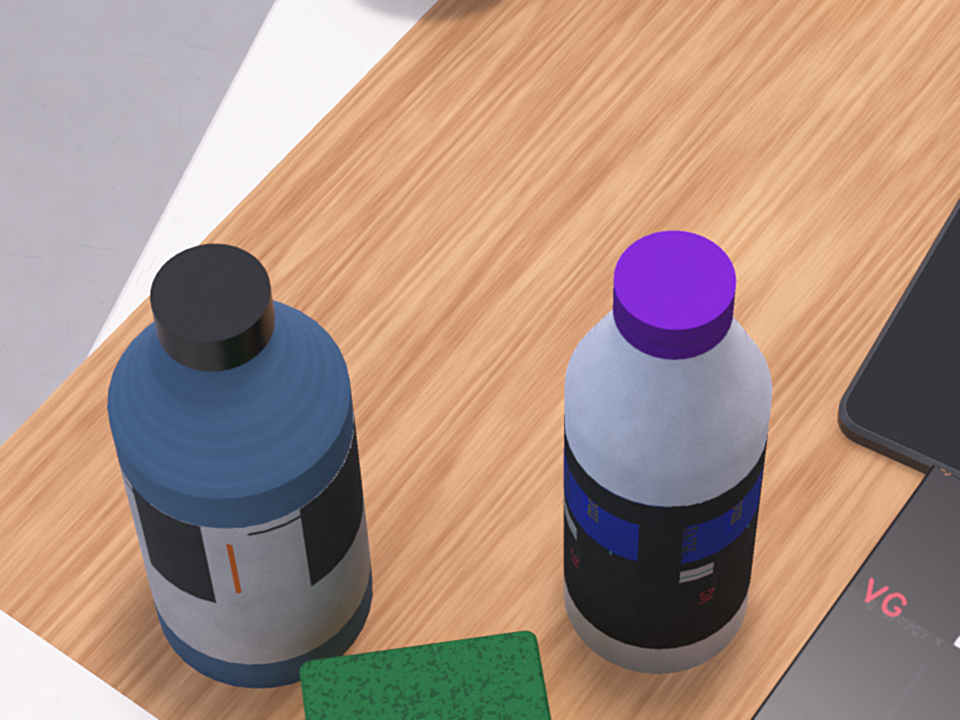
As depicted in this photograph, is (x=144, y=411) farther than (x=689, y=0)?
No

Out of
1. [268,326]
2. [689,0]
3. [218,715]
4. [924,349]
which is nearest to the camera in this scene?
[268,326]

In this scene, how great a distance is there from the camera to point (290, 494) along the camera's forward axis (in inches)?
27.37

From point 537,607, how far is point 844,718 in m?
0.229

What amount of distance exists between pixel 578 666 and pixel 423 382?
0.357 ft

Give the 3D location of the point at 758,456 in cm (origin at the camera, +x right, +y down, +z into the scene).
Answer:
(7.2, 2.5, 70.3)

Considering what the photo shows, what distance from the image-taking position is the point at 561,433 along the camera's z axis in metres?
0.821

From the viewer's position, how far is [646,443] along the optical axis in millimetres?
681

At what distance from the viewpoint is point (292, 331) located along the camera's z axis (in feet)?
2.268

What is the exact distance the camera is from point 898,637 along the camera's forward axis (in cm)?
57.6

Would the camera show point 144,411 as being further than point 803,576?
No

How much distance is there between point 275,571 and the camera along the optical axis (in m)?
0.721

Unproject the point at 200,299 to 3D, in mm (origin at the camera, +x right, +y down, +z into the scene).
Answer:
(-69, -15, 666)

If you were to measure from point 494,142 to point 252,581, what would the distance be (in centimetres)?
21.8

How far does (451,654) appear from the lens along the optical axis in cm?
74.5

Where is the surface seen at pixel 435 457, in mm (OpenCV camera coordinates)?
(-13, 29, 817)

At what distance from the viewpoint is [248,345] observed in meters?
0.666

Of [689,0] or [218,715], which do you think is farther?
[689,0]

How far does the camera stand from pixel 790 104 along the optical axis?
89.1 cm

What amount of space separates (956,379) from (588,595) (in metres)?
0.144

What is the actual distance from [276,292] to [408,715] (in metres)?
0.173

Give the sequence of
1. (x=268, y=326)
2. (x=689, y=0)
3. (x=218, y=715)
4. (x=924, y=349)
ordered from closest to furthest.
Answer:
1. (x=268, y=326)
2. (x=218, y=715)
3. (x=924, y=349)
4. (x=689, y=0)

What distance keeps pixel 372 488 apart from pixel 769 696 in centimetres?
26.1
